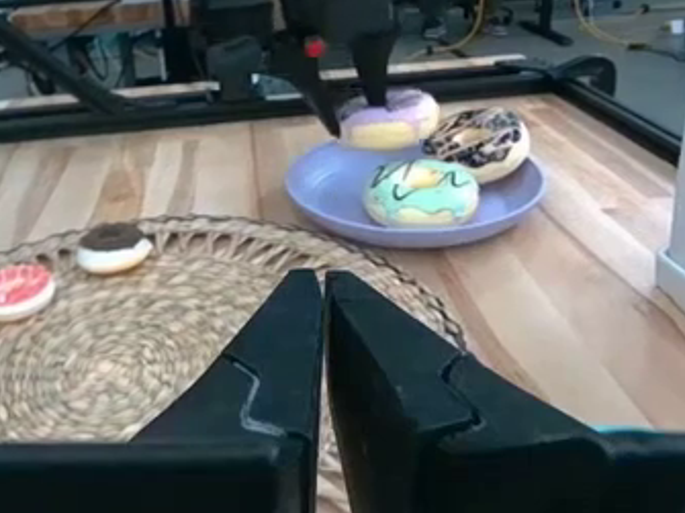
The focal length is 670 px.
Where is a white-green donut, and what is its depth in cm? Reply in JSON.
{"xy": [424, 193], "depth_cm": 46.8}
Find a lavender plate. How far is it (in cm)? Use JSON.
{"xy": [328, 176], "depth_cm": 56.7}
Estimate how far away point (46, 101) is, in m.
0.803
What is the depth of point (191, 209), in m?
0.548
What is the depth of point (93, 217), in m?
0.545
